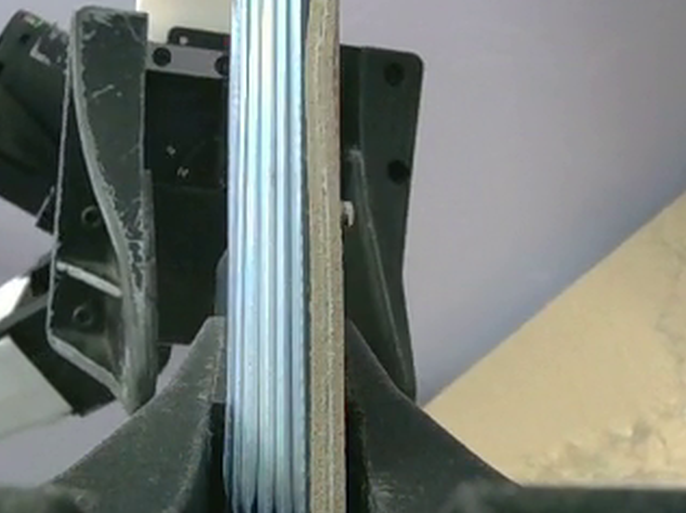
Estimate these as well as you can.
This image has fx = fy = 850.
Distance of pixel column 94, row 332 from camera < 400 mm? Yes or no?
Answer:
Yes.
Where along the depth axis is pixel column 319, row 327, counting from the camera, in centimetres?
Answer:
About 9.8 cm.
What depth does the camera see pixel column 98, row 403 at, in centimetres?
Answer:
About 37.9 cm.
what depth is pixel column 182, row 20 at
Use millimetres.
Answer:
About 264 mm.
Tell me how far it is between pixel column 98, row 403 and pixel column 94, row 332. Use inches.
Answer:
About 5.8 in.
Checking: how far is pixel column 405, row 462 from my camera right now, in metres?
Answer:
About 0.087 m.
